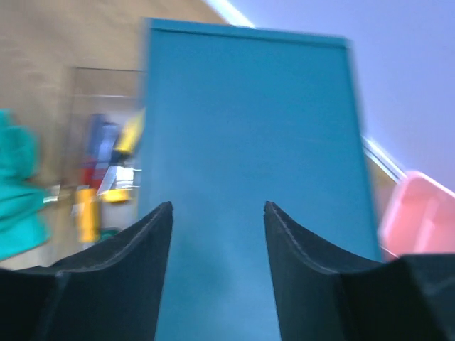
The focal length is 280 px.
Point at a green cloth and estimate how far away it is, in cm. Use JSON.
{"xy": [24, 230], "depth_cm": 35.1}
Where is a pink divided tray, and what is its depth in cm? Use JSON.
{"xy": [417, 225], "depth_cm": 43.4}
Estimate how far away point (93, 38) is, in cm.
45.2
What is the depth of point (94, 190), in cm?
36.7
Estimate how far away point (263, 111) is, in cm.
28.1
